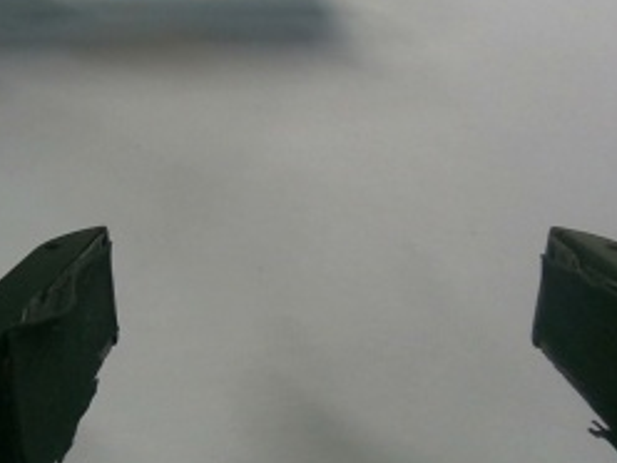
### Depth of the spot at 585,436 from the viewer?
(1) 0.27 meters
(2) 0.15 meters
2

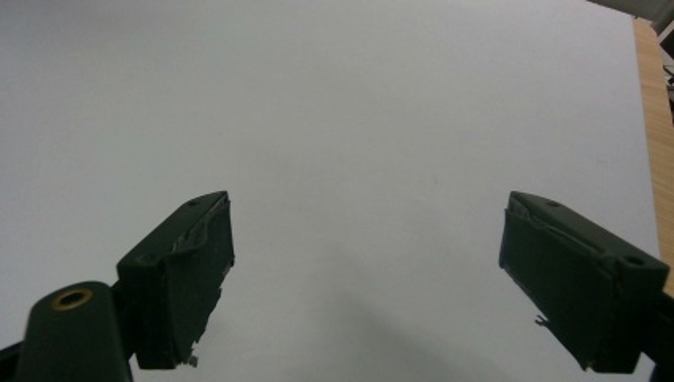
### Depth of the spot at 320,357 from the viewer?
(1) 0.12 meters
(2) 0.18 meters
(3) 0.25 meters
1

